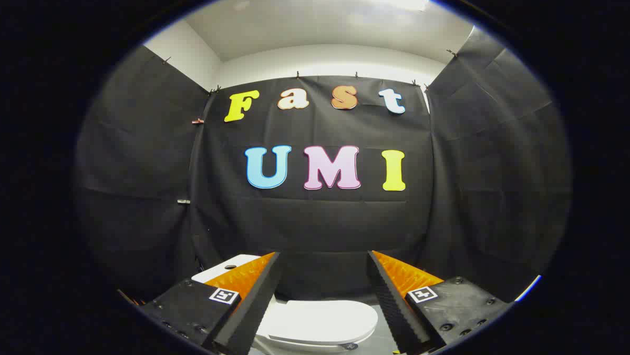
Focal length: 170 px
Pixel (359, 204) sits 100.4 centimeters from the camera.
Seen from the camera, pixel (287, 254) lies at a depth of 96.7 centimeters.
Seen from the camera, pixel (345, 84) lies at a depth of 133.1 centimeters.
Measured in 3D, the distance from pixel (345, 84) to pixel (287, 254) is 161.9 centimeters.
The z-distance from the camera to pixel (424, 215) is 96.3 centimeters.
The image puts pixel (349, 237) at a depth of 96.2 centimeters.
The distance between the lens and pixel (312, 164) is 108.8 centimeters.
